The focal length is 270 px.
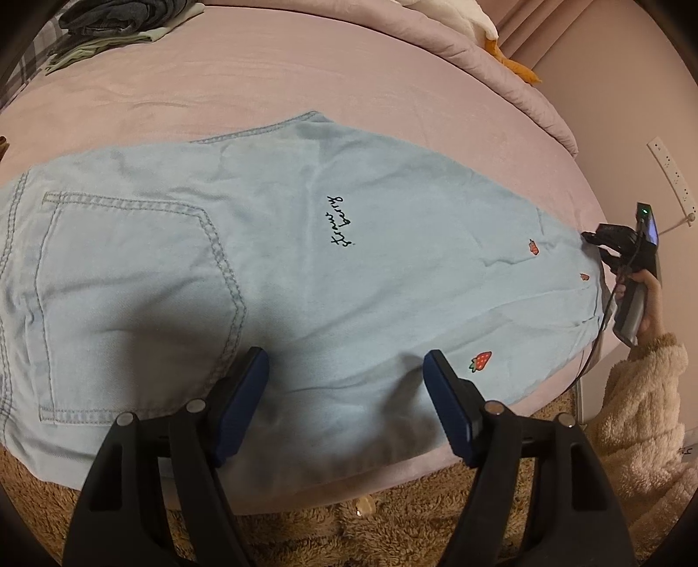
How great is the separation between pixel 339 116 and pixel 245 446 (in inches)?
9.29

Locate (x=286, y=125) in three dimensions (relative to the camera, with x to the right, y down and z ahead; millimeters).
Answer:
(-41, -102, 147)

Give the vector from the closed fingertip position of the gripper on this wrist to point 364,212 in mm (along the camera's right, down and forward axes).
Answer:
(9, -78, 25)

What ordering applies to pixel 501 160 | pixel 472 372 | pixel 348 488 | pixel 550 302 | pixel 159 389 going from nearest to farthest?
pixel 159 389 < pixel 348 488 < pixel 472 372 < pixel 550 302 < pixel 501 160

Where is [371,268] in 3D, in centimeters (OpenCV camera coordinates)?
(1.1, -0.9, 14.4)

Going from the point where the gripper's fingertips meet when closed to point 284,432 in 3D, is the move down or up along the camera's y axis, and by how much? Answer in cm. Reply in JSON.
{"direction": "down", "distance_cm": 2.8}

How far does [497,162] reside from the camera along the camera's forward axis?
0.281 metres

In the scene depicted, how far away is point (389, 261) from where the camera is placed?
0.493ft

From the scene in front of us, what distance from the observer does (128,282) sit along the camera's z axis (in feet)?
0.282

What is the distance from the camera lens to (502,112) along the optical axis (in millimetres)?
420

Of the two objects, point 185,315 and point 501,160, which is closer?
point 185,315

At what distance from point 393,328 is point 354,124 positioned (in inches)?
6.68

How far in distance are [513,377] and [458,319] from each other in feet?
0.225

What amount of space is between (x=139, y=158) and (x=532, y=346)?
297 mm

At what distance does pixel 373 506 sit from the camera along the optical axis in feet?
0.454

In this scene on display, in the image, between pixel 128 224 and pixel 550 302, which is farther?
pixel 550 302

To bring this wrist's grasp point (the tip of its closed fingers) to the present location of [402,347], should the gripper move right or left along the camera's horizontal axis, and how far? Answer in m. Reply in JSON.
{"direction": "right", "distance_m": 0.027}

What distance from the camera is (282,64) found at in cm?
20.5

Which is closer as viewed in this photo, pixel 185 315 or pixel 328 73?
pixel 185 315

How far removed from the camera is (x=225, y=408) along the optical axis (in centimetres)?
6.9

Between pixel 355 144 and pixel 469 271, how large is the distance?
11.5 cm

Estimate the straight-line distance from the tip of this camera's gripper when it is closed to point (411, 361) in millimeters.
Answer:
32

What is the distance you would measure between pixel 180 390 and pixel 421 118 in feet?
1.021

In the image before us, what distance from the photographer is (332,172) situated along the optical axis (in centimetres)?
15.3

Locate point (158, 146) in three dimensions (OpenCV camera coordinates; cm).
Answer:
(-10.7, -7.7, 10.6)

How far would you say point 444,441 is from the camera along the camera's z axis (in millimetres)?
126

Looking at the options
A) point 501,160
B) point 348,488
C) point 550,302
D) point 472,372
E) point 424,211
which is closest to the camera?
point 348,488
